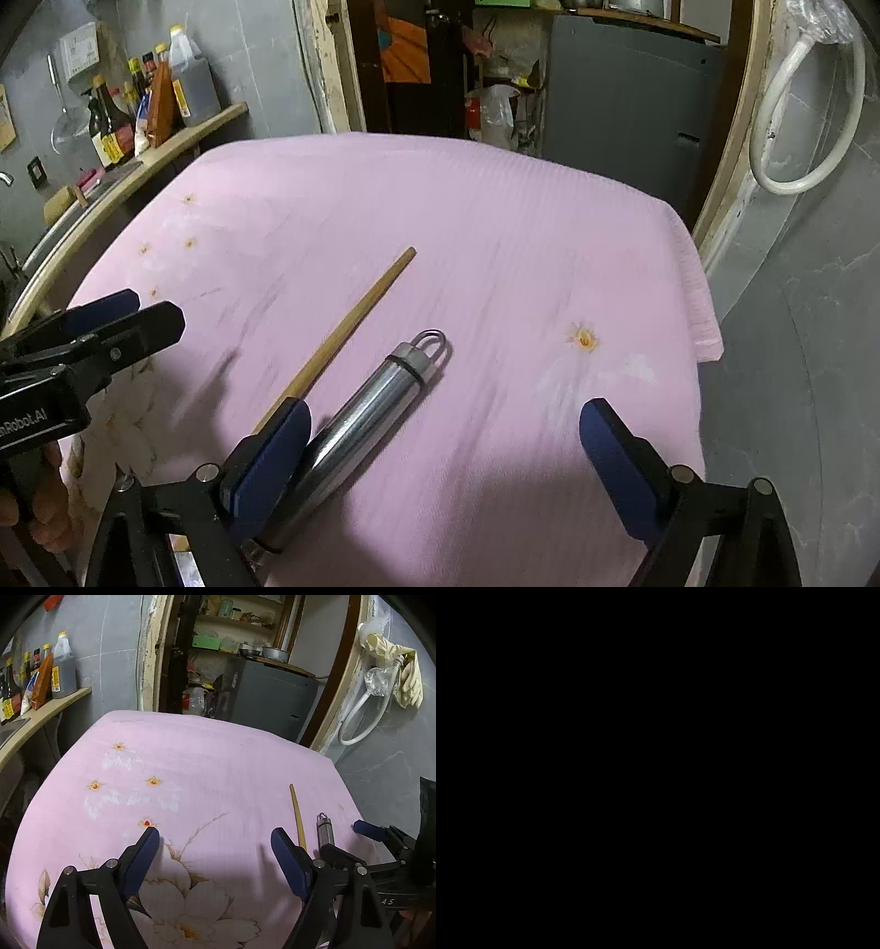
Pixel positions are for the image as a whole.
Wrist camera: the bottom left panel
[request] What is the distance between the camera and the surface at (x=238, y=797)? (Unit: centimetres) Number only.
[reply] 17.7
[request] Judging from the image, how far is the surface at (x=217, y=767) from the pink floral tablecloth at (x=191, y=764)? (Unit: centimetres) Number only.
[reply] 3.2
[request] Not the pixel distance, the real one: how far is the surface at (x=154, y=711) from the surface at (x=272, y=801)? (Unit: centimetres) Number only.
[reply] 53.0
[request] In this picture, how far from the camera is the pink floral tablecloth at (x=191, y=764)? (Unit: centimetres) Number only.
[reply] 19.4
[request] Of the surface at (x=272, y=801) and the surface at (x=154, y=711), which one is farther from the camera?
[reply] surface at (x=154, y=711)
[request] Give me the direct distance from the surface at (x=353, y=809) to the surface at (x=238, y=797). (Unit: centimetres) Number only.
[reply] 21.3
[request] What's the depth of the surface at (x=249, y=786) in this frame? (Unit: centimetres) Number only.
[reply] 19.3
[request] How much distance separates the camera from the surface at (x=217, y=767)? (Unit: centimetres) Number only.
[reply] 20.0
